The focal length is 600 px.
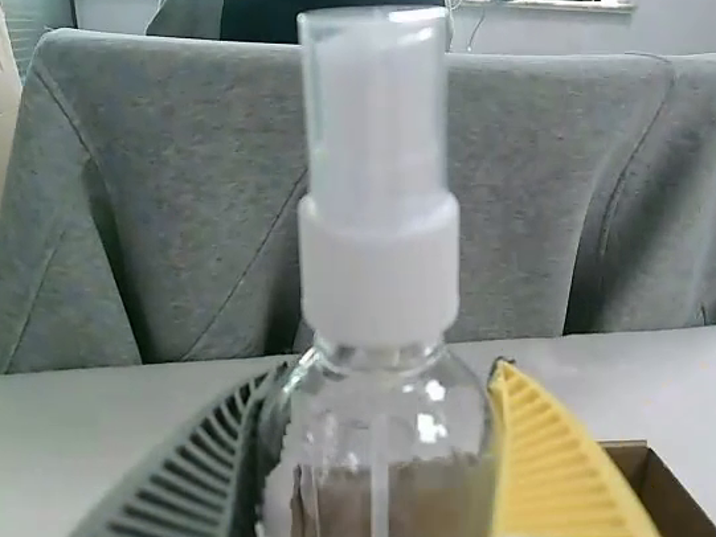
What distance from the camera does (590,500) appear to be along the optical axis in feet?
0.267

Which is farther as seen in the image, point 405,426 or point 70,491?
point 70,491

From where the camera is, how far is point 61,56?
317mm

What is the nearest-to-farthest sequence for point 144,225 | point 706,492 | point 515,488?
point 515,488 → point 706,492 → point 144,225

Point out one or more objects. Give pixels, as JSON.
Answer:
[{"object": "clear bottle", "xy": [373, 269]}]

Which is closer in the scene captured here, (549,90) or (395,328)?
(395,328)

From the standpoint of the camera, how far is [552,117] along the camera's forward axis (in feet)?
1.170

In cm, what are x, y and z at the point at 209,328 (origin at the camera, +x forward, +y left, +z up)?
(39.3, 9.7, -4.0)

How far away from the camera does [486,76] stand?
0.338 meters

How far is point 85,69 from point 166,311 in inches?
5.97

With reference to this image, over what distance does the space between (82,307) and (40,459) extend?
0.096 m

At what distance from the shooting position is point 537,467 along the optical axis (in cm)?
8.9

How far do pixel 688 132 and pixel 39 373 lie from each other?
1.466ft

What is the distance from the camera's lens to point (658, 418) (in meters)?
0.337

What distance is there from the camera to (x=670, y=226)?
16.66 inches

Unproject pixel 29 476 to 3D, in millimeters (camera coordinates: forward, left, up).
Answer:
(304, 166, -105)

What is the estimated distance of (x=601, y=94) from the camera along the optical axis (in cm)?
36.1

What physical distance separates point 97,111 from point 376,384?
0.292 m
